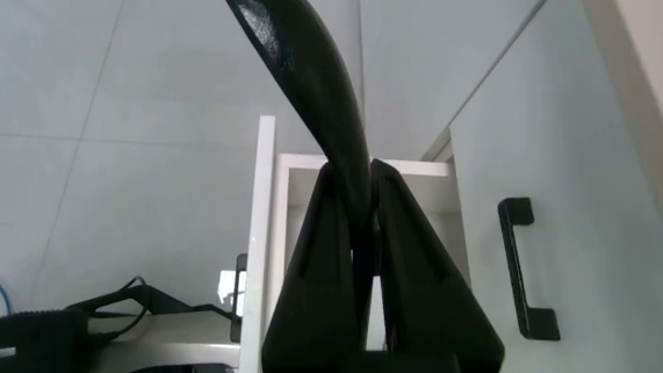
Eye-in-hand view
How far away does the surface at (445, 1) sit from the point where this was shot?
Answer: 489 millimeters or so.
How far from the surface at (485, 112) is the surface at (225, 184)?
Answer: ~692 millimeters
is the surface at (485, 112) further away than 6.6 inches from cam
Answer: yes
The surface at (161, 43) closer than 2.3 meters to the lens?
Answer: yes
